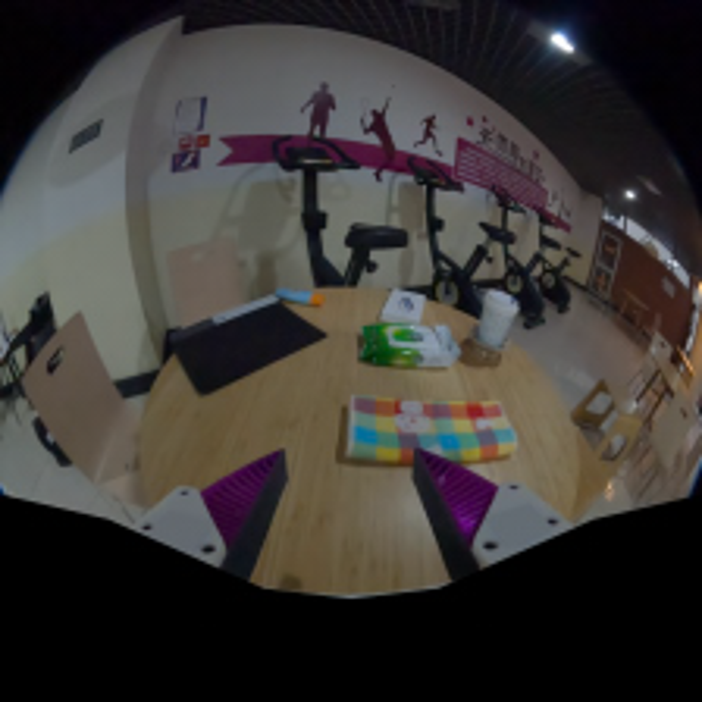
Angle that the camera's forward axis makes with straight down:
55 degrees
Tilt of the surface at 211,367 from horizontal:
4 degrees
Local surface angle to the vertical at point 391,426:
87 degrees
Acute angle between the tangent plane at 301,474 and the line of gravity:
90 degrees
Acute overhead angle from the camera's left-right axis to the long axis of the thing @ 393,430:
1 degree
